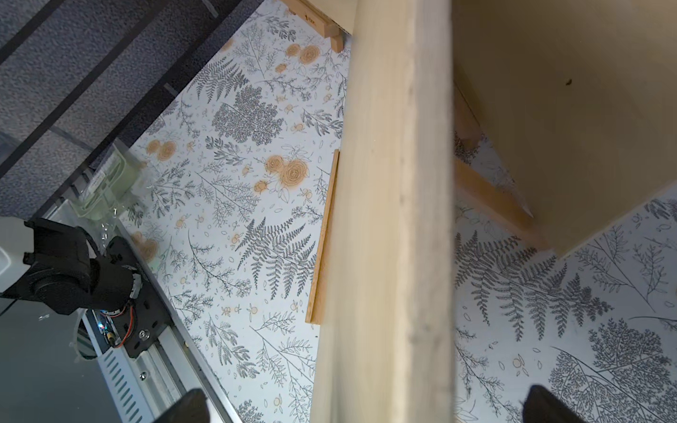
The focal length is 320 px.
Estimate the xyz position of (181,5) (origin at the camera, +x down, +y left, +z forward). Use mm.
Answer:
(-365, 296, 649)

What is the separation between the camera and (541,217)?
283 mm

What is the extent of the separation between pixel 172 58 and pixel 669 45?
0.76 meters

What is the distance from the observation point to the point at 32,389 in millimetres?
500

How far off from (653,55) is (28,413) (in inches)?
31.15

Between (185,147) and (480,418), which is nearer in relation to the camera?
(480,418)

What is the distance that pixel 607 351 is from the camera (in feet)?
0.87

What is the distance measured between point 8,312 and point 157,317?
1.119 feet

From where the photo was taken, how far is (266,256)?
43.9 centimetres

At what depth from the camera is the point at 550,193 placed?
268 millimetres

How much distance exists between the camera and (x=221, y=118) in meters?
0.58

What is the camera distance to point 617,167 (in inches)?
8.16

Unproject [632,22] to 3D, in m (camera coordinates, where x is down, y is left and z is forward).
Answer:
(-0.108, -0.181, 0.186)

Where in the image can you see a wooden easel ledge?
(324, 243)

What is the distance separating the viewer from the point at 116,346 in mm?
457

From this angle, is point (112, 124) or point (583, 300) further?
point (112, 124)

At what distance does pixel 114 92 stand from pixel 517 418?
2.602ft
